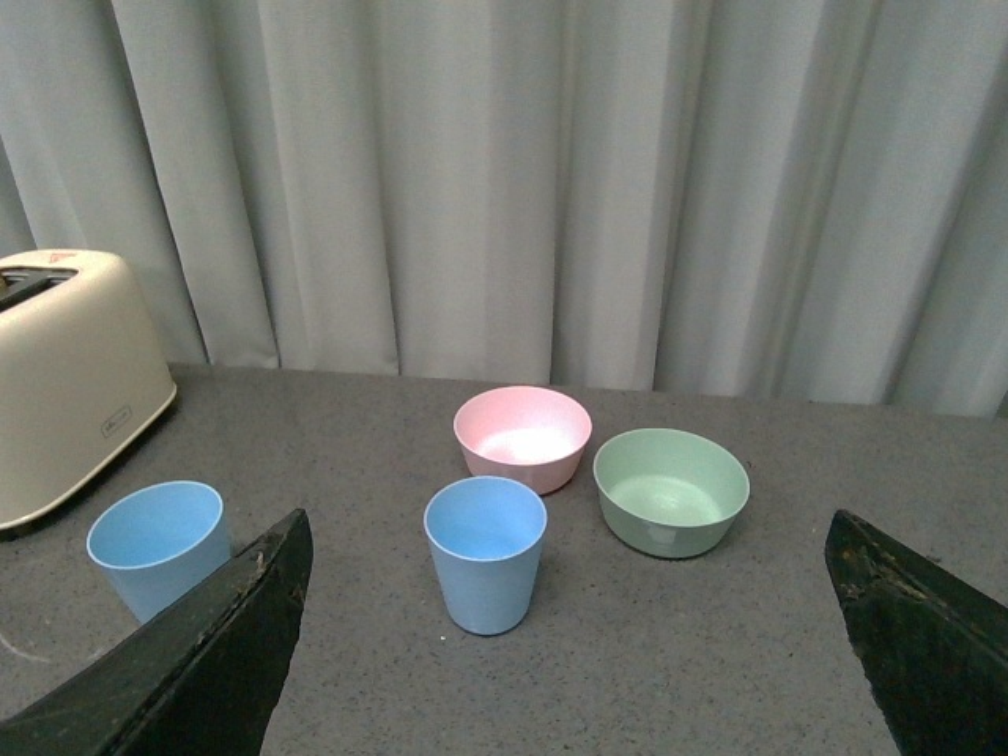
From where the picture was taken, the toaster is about 52.3 cm away.
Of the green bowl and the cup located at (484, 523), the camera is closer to the cup.
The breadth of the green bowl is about 11.5 cm.
